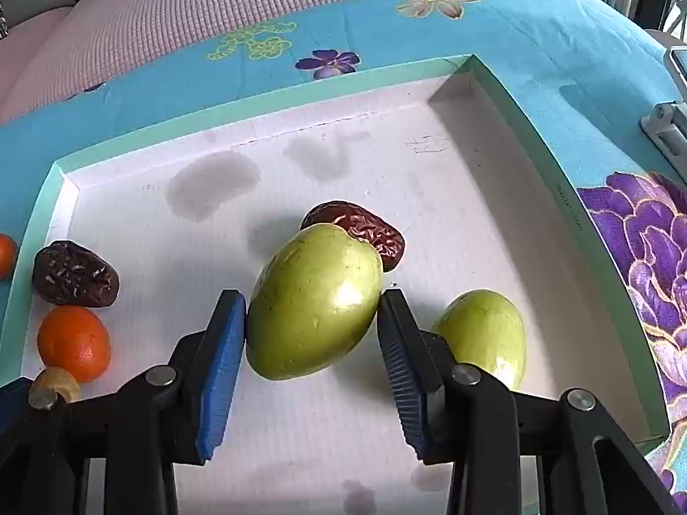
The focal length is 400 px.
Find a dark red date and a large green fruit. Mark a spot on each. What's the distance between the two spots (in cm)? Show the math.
Dark red date: at (354, 218), depth ≈ 16.6 cm
Large green fruit: at (314, 298), depth ≈ 10.8 cm
Offset in the image plane ≈ 2.6 cm
Depth offset = 16.6 - 10.8 = 5.8 cm
Total distance = √(offset in the image plane² + depth offset²) = √(2.6² + 5.8²) = 6.4 cm
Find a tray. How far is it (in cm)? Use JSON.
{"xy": [314, 477], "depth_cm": 13.1}
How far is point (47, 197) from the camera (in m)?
0.23
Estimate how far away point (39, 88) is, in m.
0.42
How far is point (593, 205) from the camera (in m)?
0.17
